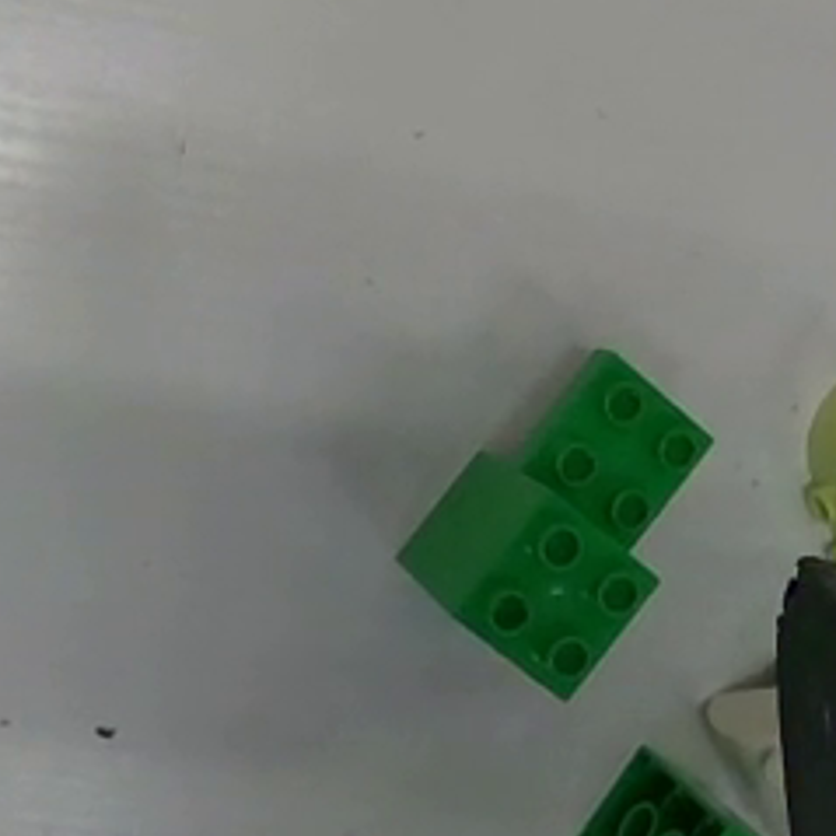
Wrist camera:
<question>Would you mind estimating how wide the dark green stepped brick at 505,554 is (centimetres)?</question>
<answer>That'd be about 3 centimetres.</answer>
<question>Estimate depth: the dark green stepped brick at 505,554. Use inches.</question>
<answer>About 10 inches from the camera.</answer>
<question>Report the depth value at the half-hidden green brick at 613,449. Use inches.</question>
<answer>Depth: 11 inches.</answer>
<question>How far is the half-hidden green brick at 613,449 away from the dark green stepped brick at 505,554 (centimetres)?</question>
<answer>It's about 4 centimetres.</answer>
